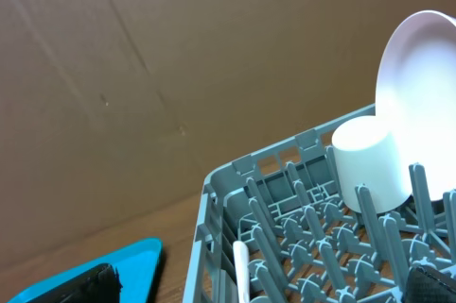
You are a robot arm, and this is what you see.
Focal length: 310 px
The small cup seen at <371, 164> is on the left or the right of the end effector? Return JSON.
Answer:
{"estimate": "right"}
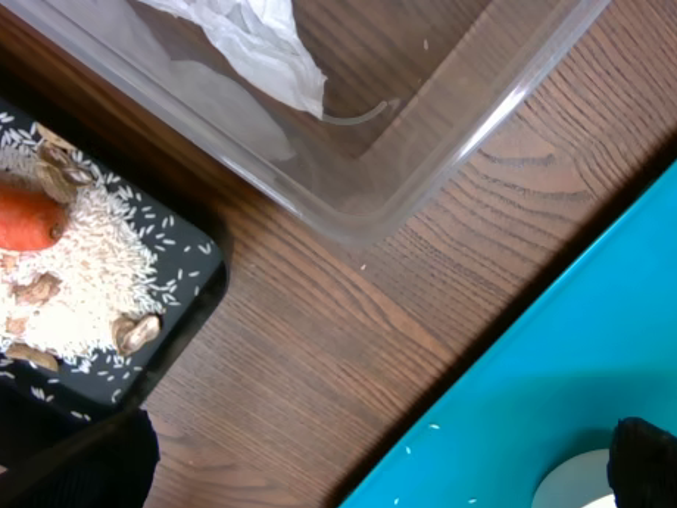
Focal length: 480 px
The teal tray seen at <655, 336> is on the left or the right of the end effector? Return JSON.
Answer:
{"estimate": "right"}
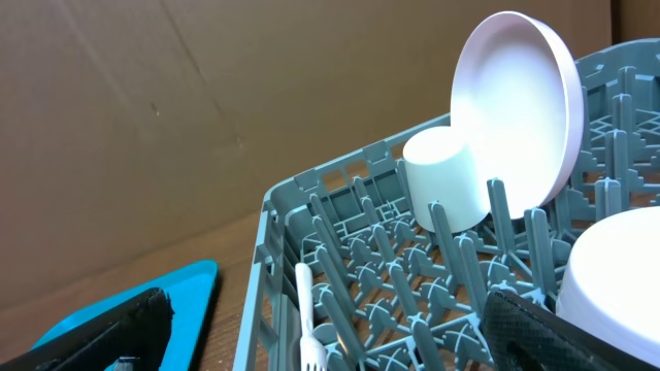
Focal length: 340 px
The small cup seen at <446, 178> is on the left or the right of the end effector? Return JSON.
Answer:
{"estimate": "right"}
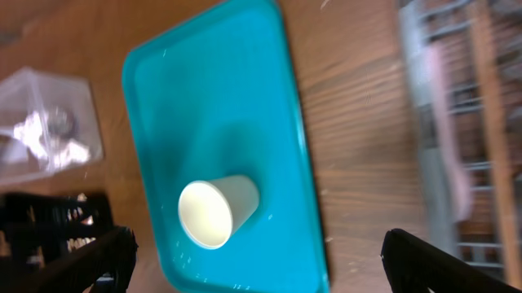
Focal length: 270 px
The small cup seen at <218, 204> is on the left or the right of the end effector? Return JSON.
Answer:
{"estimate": "left"}
